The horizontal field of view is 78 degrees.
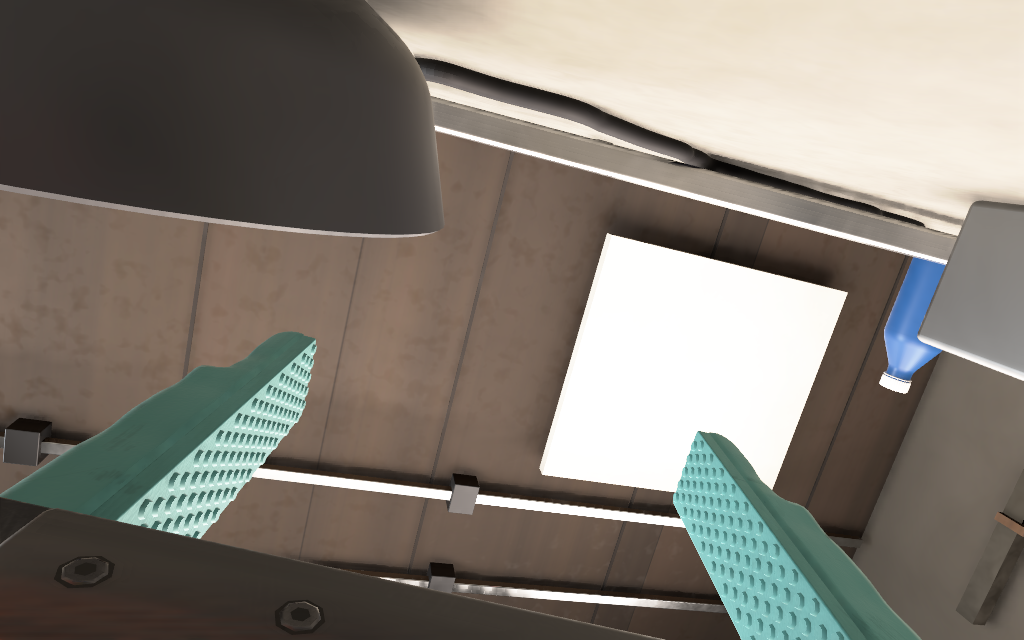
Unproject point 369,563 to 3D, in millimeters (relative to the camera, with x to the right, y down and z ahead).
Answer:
(-460, 786, 2051)

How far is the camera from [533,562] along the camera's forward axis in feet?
7.15

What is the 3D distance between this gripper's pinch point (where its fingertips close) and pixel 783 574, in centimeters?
8.4

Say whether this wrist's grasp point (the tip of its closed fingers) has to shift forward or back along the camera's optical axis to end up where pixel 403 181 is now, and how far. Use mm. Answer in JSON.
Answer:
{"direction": "forward", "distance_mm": 49}

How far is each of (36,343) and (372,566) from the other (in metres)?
1.15

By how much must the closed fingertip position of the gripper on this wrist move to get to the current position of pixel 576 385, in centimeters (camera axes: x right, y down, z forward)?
(19.8, 16.9, 174.0)

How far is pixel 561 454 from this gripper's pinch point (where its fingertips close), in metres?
1.84

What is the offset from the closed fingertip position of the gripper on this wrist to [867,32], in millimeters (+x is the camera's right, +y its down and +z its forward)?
(106, -113, 0)

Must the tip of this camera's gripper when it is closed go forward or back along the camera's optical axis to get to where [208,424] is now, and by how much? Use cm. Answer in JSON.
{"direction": "back", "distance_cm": 6.7}

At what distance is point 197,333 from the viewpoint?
1744 millimetres

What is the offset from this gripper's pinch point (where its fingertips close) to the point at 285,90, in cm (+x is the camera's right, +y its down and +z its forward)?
(-6.3, -9.7, 0.2)

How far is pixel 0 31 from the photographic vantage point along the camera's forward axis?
147 mm

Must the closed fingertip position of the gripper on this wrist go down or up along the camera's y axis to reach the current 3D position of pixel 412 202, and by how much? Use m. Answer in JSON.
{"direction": "up", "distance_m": 0.074}

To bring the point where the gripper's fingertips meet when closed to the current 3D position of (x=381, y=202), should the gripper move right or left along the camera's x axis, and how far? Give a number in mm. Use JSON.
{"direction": "left", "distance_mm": 42}

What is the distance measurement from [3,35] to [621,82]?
29.3 cm

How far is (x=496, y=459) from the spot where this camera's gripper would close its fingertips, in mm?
1904

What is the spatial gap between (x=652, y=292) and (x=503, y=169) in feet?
1.86

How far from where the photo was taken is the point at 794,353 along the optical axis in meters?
2.05

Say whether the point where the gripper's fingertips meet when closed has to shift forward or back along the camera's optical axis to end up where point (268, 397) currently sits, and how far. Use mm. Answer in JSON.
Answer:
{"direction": "back", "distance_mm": 41}

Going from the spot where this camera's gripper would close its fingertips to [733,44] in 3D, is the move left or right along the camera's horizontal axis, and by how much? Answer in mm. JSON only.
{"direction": "right", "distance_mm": 84}
